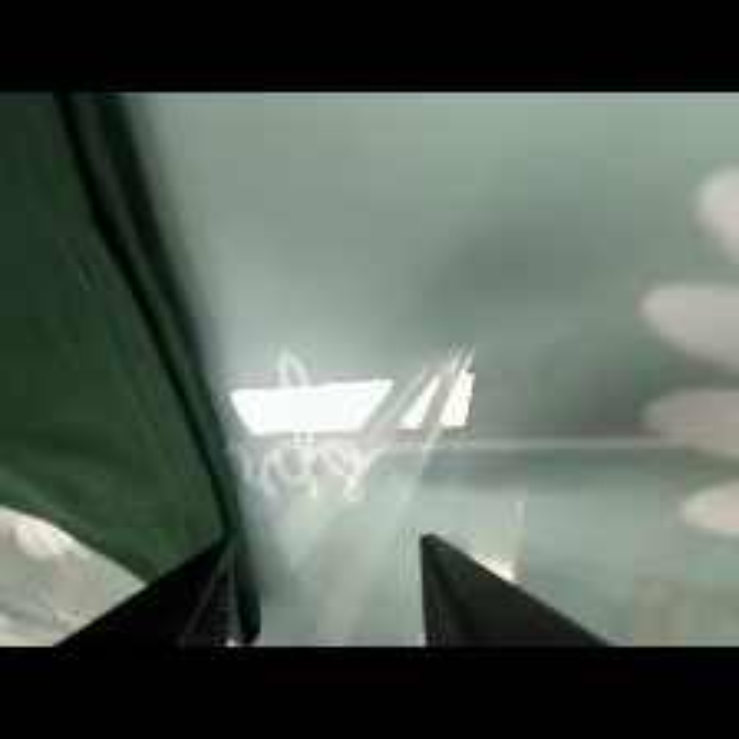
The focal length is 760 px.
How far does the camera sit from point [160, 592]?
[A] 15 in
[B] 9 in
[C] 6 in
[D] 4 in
C
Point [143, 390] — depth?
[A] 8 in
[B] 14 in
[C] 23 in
A
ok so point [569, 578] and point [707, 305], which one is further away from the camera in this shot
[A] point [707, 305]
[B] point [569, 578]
B
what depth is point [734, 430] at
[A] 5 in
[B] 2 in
A
